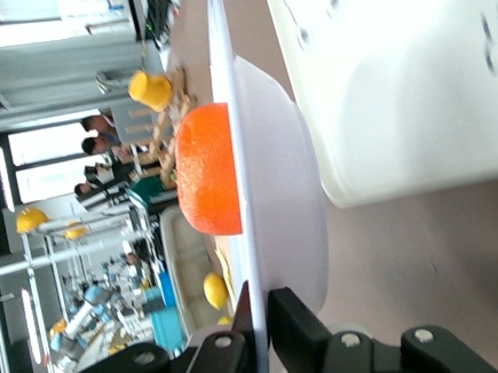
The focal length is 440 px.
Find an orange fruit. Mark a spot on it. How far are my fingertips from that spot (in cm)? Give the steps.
Where the fingertips would meet: pixel (274, 303), depth ≈ 16.4 cm
Orange fruit: pixel (205, 164), depth ≈ 21.3 cm
Ahead = object depth - fingertip depth = 21.3 - 16.4 = 4.9 cm
Right of the fingertips ≈ -3.6 cm
Down from the fingertips ≈ -4.9 cm
Straight-line distance = sqrt(ahead^2 + right^2 + down^2) = sqrt(4.9^2 + (-3.6)^2 + (-4.9)^2) = 7.8 cm
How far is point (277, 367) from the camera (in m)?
0.14
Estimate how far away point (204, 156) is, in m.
0.21
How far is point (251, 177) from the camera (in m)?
0.14
